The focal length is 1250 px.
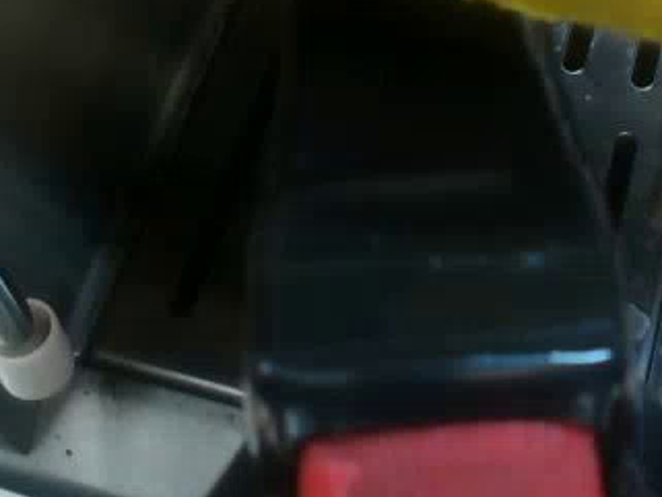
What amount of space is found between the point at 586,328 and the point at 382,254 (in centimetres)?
1.5

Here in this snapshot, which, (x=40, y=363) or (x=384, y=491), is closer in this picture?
(x=384, y=491)

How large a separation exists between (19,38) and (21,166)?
0.93 inches

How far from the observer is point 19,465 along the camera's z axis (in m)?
0.25

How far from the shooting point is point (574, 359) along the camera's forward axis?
8.3cm

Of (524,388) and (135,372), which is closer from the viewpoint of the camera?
(524,388)

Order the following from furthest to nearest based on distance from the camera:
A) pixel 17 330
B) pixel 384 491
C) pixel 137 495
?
pixel 137 495
pixel 17 330
pixel 384 491

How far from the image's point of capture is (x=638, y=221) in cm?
26.0

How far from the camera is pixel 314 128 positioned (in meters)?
0.10

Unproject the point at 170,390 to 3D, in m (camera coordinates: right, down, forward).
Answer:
(-0.032, 0.028, 0.250)

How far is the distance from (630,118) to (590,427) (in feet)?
0.65

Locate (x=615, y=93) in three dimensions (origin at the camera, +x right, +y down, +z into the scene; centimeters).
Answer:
(6.3, -3.4, 27.3)

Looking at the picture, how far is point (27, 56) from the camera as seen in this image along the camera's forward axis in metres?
0.21

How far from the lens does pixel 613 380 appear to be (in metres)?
0.08

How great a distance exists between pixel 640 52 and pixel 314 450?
0.703ft

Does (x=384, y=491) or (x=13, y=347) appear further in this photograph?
(x=13, y=347)

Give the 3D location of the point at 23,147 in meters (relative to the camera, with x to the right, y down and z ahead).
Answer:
(-0.052, -0.017, 0.216)

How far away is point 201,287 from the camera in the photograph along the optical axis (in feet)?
0.85

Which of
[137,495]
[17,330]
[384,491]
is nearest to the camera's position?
[384,491]

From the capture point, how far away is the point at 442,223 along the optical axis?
0.292 ft

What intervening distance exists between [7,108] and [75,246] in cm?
4.8

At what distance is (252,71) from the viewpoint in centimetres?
28.0
